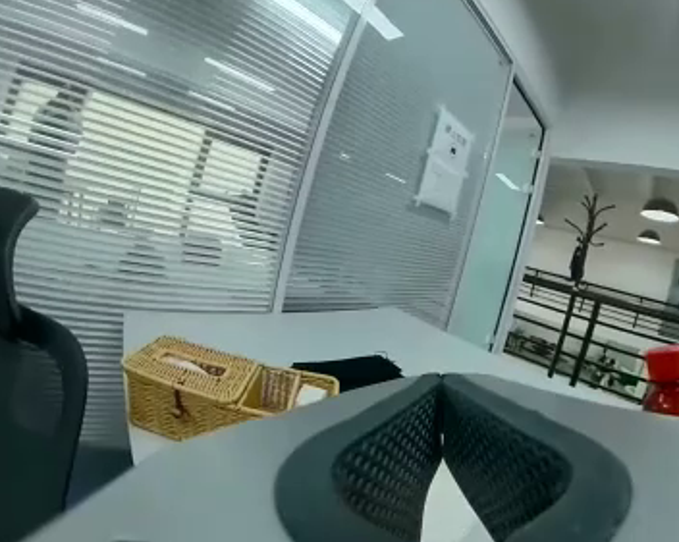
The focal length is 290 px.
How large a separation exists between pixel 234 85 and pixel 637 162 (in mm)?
2649

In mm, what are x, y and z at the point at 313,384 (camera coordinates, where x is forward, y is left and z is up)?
(493, 48, -189)

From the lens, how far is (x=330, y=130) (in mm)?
889

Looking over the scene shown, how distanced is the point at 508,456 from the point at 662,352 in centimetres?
15.7

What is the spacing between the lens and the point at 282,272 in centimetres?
94.3

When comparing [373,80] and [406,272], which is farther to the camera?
[406,272]

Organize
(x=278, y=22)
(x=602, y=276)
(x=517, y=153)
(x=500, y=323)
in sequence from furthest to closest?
(x=602, y=276)
(x=500, y=323)
(x=517, y=153)
(x=278, y=22)

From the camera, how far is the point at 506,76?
132.4 centimetres

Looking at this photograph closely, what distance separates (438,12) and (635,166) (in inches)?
77.73

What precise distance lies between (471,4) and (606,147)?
1671 millimetres

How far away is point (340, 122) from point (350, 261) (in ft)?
1.613

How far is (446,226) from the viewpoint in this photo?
1.371m

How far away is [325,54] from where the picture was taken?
783 millimetres

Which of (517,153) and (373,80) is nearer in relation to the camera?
(373,80)

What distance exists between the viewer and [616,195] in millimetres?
2580

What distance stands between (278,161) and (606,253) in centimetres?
437.6

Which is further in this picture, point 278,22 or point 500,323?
point 500,323

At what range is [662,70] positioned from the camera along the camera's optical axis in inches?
41.96

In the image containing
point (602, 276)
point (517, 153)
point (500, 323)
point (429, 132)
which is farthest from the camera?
point (602, 276)

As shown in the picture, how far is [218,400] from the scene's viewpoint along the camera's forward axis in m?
0.375

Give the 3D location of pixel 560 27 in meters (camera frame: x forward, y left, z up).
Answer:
(1.524, -1.794, 2.174)

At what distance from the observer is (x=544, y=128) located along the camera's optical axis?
1.838m

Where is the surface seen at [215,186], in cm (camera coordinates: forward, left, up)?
(77.0, 33.7, 21.4)
